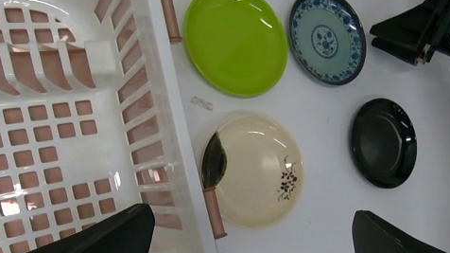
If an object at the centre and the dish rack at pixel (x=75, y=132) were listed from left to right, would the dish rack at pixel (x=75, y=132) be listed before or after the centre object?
before
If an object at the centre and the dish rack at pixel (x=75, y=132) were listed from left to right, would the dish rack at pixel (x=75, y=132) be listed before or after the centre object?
before
